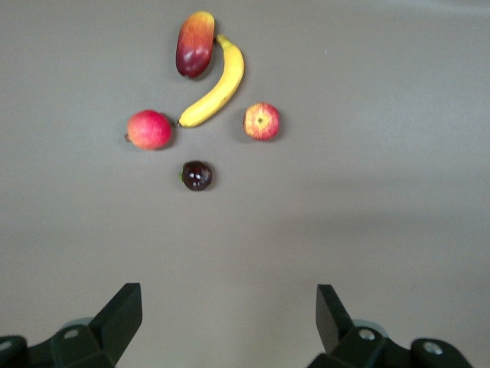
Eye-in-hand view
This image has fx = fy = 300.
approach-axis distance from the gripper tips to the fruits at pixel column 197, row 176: 40.7 cm.
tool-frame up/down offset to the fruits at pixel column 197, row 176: 4.7 cm up.
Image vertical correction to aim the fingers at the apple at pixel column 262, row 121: Up.
